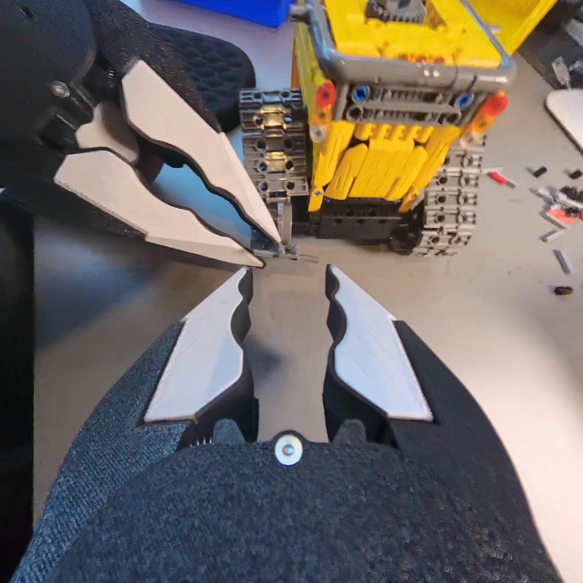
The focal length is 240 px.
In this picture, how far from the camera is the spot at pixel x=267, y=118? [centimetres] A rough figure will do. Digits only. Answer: 15
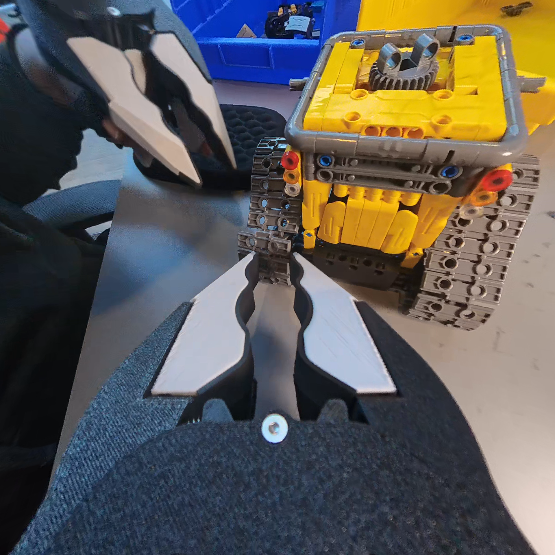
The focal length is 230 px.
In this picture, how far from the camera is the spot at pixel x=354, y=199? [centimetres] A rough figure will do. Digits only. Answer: 11
